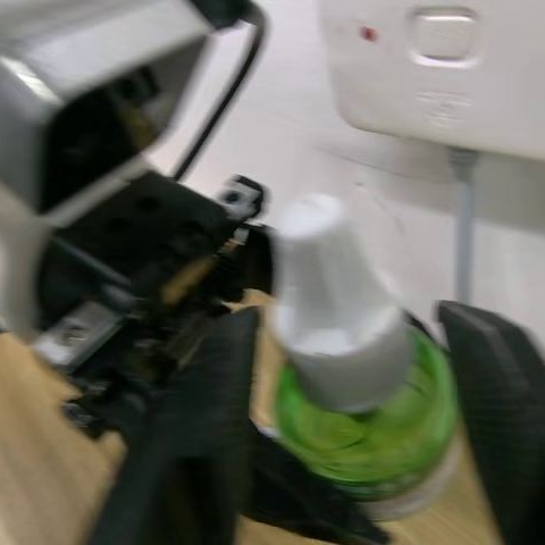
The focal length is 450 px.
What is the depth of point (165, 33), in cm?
7.8
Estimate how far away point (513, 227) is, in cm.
23.5
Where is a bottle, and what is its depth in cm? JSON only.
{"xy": [366, 409], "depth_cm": 10.1}
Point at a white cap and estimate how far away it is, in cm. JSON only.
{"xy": [341, 329], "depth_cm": 9.3}
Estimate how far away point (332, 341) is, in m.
0.093
